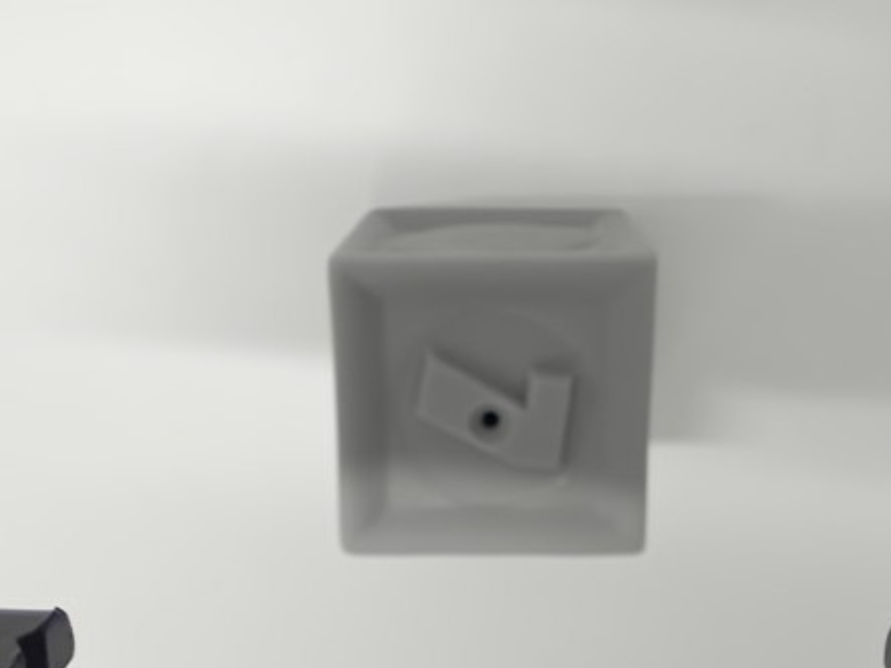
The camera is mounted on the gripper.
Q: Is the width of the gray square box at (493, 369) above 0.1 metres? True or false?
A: false
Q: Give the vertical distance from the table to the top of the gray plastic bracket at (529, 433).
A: 0.053 metres
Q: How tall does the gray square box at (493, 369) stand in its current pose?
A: 0.055 metres
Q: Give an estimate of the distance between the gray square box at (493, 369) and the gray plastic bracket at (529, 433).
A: 0.013 metres
